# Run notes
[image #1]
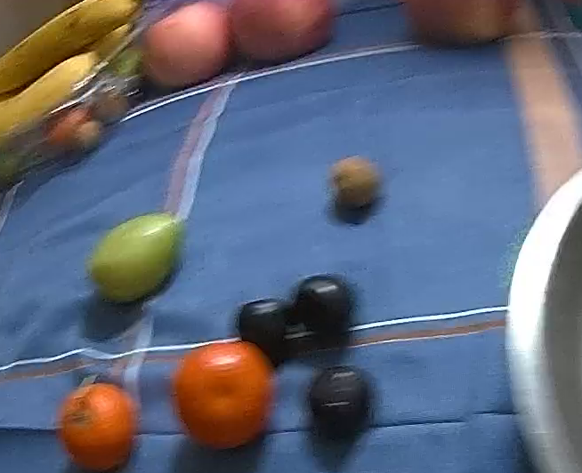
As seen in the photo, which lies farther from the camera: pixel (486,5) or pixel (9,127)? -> pixel (9,127)
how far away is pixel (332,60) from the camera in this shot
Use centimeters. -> 37.4 centimeters
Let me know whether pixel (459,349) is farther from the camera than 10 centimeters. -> yes
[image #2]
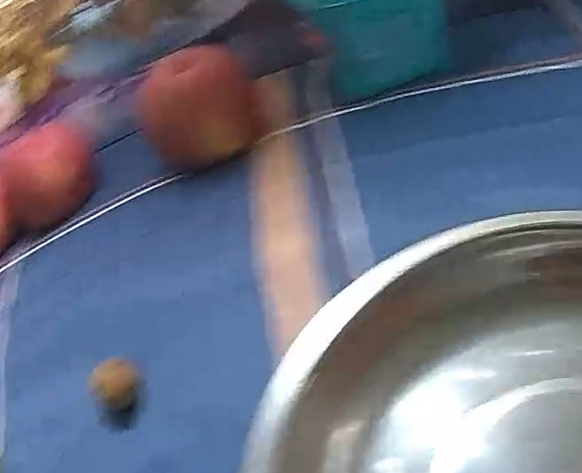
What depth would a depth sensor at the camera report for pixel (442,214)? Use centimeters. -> 25.6 centimeters
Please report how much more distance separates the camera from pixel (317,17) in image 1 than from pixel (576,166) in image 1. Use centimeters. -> 14.3 centimeters
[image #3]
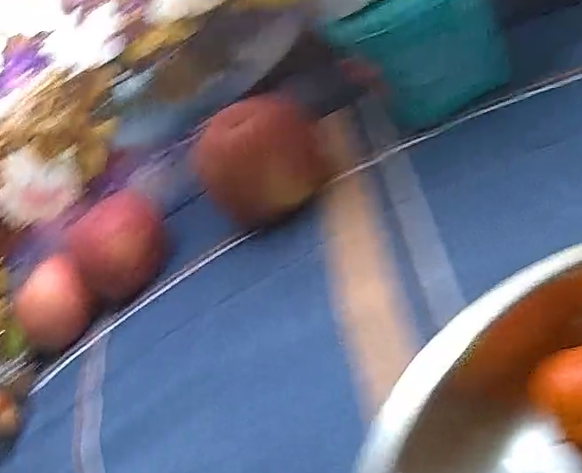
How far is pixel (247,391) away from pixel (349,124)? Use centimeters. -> 19.7 centimeters
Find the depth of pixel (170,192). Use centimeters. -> 43.2 centimeters
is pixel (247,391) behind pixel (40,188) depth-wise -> no
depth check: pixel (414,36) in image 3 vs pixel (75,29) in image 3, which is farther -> pixel (75,29) in image 3
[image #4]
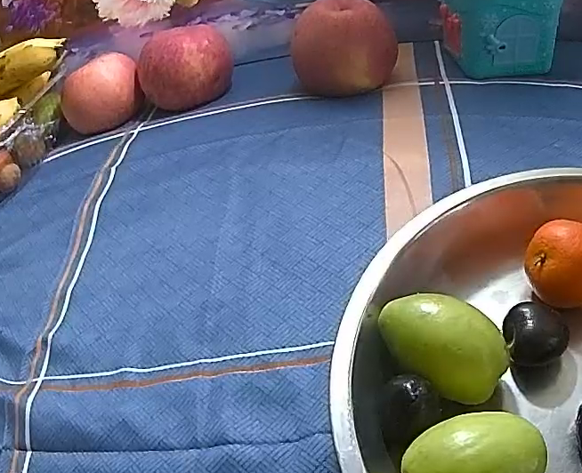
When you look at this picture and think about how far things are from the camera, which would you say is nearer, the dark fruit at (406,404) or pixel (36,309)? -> the dark fruit at (406,404)
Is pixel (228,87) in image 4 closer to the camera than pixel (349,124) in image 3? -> no
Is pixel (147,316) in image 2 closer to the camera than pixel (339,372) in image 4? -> no
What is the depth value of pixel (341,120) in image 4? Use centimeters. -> 36.3 centimeters
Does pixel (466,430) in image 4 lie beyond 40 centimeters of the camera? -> no
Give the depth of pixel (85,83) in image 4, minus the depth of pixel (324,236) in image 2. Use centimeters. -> 15.5 centimeters
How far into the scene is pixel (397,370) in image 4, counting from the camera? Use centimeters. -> 21.1 centimeters
